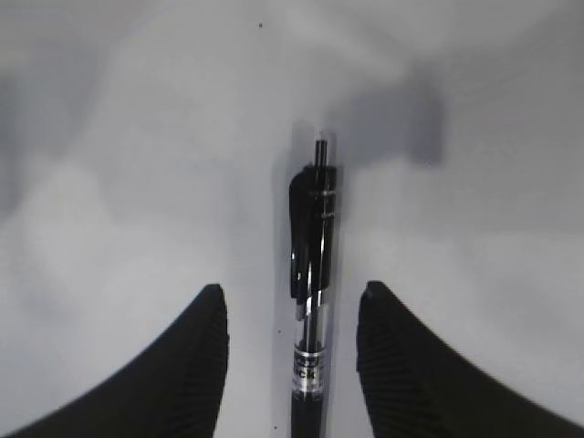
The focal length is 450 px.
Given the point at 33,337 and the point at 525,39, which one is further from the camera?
the point at 33,337

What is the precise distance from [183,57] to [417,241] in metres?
0.10

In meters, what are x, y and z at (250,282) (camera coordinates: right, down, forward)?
(-0.016, 0.030, 0.167)

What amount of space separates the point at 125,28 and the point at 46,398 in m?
0.15

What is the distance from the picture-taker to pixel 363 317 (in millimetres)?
108

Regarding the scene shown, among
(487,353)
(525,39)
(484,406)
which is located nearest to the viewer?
(484,406)

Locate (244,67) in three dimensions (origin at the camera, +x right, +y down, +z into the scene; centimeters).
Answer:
(-1.7, -4.5, 15.2)

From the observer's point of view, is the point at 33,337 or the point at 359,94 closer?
the point at 359,94

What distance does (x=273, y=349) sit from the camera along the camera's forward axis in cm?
17.2

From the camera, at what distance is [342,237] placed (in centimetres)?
16.2

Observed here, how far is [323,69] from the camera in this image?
0.494 ft

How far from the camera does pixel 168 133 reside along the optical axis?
158mm

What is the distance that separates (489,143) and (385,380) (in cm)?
9.5

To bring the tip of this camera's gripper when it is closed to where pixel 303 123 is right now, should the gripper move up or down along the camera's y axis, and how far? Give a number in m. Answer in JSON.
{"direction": "up", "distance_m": 0.052}

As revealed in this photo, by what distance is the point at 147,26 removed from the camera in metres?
0.15

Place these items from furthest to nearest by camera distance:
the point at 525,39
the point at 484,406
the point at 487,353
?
the point at 487,353 → the point at 525,39 → the point at 484,406

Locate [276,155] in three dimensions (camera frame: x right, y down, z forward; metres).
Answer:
(-0.006, -0.016, 0.157)

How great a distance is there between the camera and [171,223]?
165 mm

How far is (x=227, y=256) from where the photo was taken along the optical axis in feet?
0.54

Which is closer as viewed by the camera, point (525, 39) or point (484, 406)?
point (484, 406)

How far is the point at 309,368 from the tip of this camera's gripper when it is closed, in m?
0.05

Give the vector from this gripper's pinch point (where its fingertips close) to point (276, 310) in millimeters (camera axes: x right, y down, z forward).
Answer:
(-5, 16, 48)

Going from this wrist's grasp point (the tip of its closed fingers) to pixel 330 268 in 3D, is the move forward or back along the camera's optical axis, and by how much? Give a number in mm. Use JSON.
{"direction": "forward", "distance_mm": 39}

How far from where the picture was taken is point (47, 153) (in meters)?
0.16

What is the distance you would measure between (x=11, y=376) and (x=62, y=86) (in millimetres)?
118

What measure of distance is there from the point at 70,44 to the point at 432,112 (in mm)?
125
